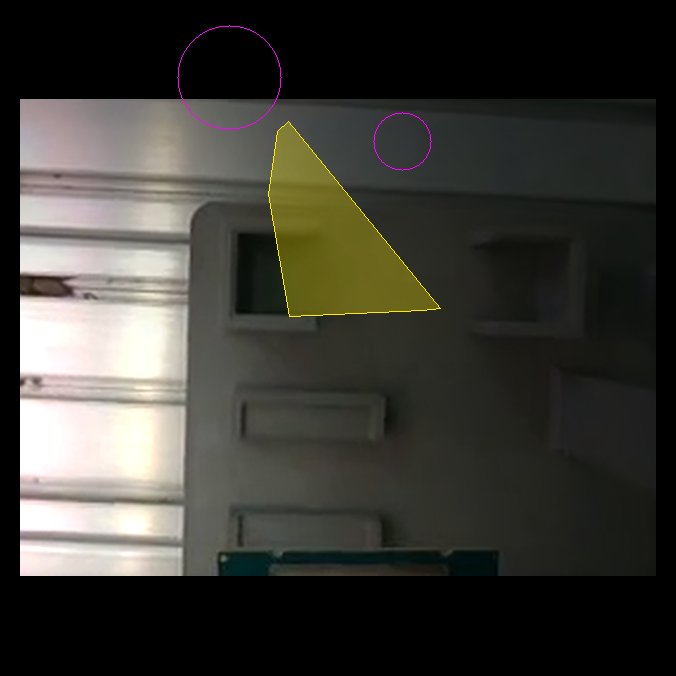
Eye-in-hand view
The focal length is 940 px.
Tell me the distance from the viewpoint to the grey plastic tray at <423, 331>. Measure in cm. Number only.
36.2
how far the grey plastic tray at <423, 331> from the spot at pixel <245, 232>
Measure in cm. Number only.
8.3
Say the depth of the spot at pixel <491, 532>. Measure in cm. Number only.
36.8
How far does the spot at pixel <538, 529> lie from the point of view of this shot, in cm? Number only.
37.0
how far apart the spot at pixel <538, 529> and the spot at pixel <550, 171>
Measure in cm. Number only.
14.1
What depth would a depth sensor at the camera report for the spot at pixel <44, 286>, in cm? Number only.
36.0
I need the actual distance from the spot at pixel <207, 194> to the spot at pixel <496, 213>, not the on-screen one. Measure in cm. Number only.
11.2
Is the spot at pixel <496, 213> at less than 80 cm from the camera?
yes
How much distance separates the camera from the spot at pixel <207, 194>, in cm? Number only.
36.1
